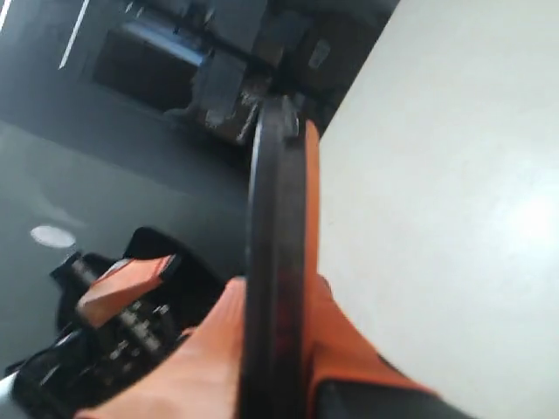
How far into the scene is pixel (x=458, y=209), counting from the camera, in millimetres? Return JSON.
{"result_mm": 437}
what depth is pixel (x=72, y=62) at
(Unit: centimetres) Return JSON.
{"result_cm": 247.7}
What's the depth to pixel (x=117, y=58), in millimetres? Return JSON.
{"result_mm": 2522}
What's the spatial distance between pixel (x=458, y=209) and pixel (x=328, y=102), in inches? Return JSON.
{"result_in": 48.2}
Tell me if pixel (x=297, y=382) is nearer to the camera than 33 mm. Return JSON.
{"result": false}
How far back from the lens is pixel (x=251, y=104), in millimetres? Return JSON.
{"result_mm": 1894}
